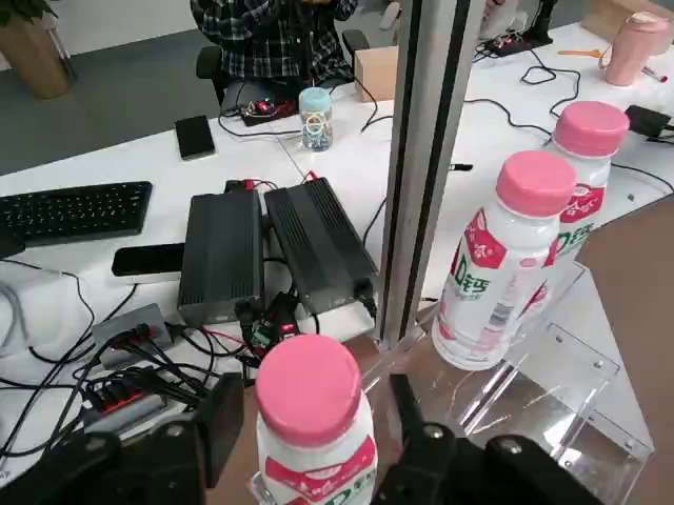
> quick check: the plaid shirt at pixel (273, 37) or the pink cap at pixel (316, 432) closer to cam? Answer in a sentence.
Depth-wise, of the plaid shirt at pixel (273, 37) and the pink cap at pixel (316, 432), the nearer is the pink cap.
> Am I right that the surface at (618, 139) is closer to the camera than the surface at (394, 310), or not?
yes
> is the surface at (645, 482) closer than 8 inches to the camera
no
> distance camera the surface at (401, 67)
Answer in a sentence.
The distance between the camera and the surface at (401, 67) comes out to 11.7 inches.
